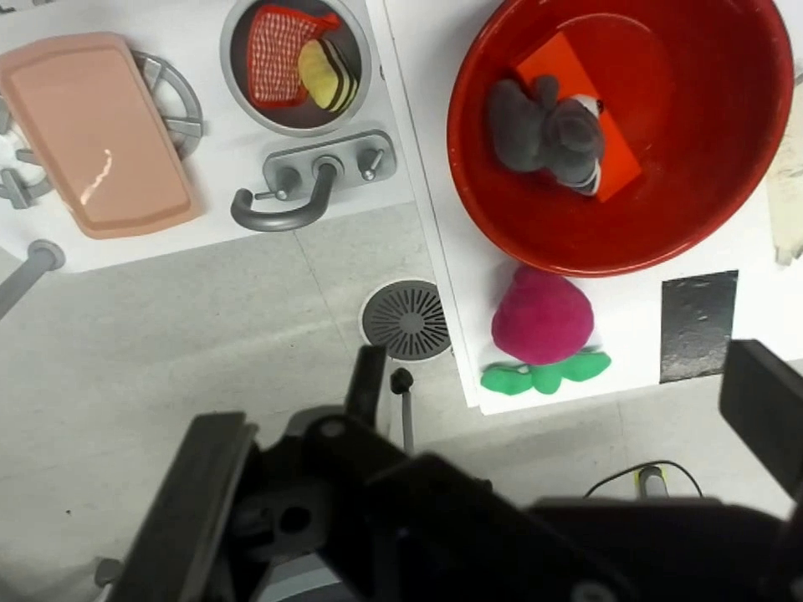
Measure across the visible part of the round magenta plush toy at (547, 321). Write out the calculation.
Physical span ≈ 5.8 cm
Edge pixels: (503, 300), (587, 341)
Apparent span = √((587 − 503)² + (341 − 300)²) = 93 px
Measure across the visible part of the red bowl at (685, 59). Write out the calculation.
Physical span ≈ 15.8 cm
Edge pixels: (447, 138), (780, 138)
Apparent span = 780 − 447 = 333 px
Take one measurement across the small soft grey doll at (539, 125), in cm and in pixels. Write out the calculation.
Physical span ≈ 6.3 cm
Edge pixels: (487, 108), (604, 147)
Apparent span = √((604 − 487)² + (147 − 108)²) = 123 px
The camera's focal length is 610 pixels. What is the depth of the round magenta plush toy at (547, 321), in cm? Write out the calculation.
Depth = focal length × physical span ÷ apparent span = 610 × 5.8 ÷ 93 = 38.0 cm
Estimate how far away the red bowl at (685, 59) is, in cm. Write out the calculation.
Depth = focal length × physical span ÷ apparent span = 610 × 15.8 ÷ 333 = 28.9 cm
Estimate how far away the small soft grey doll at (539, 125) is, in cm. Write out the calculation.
Depth = focal length × physical span ÷ apparent span = 610 × 6.3 ÷ 123 = 31.2 cm
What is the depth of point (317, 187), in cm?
66.4
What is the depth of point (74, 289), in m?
1.342
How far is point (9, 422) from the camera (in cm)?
153.5
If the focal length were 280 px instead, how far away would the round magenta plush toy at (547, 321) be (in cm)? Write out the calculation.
Depth = focal length × physical span ÷ apparent span = 280 × 5.8 ÷ 93 = 17.5 cm
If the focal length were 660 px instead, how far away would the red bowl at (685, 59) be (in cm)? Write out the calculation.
Depth = focal length × physical span ÷ apparent span = 660 × 15.8 ÷ 333 = 31.3 cm
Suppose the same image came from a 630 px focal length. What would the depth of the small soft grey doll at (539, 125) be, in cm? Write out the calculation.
Depth = focal length × physical span ÷ apparent span = 630 × 6.3 ÷ 123 = 32.3 cm
